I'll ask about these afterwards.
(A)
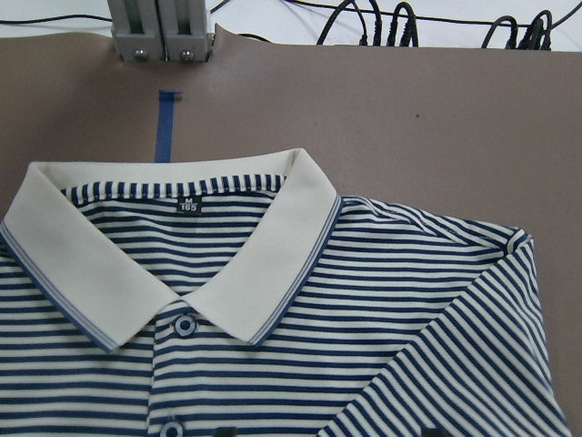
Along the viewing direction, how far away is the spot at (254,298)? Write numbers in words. Twenty-three centimetres
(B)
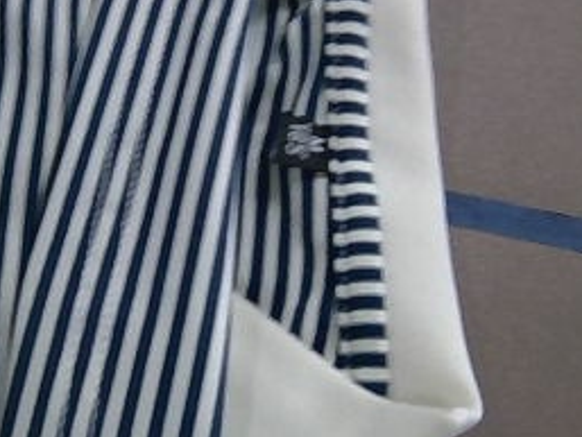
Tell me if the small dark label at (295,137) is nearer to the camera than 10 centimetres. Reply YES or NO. NO
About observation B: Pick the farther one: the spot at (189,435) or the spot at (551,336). The spot at (551,336)
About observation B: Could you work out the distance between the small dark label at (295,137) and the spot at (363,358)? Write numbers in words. Six centimetres
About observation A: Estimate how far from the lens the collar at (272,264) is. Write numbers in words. Twenty-four centimetres
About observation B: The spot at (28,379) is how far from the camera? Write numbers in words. Twenty-two centimetres
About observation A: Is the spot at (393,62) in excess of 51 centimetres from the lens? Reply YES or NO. NO
